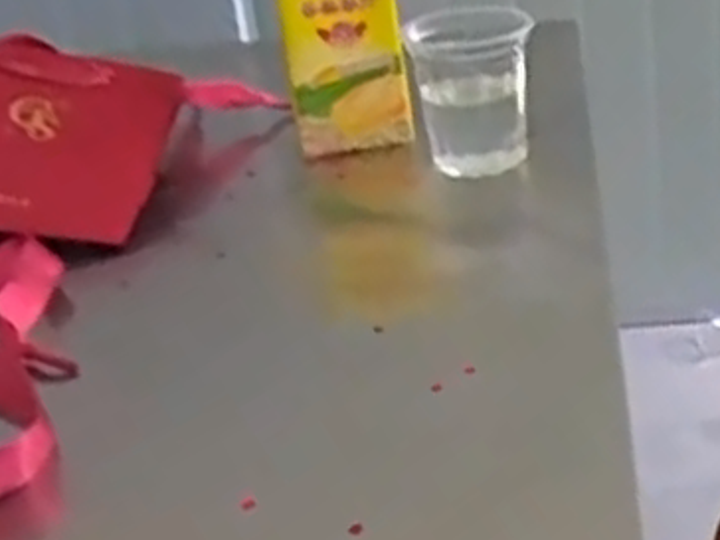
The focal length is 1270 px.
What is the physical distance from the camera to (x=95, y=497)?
0.509m

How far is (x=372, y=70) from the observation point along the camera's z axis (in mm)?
729

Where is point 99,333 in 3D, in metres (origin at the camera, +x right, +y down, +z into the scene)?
(-0.116, 0.028, 0.596)

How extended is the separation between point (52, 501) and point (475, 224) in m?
0.302

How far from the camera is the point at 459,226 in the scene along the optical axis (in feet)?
2.336

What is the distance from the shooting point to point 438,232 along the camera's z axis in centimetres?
71.0

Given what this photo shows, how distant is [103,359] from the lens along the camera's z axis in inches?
22.73

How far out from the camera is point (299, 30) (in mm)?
715

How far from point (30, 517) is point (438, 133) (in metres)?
0.314

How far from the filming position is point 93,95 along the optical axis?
29.13 inches

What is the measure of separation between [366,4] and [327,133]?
79 mm

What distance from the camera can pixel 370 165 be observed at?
0.740 meters

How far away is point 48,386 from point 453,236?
25.0 cm

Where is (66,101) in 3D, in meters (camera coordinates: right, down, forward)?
(-0.162, -0.095, 0.738)

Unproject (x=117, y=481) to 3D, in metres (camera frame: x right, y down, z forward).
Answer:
(-0.094, 0.083, 0.518)

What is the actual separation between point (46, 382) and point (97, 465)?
0.159 feet

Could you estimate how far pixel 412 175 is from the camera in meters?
0.741
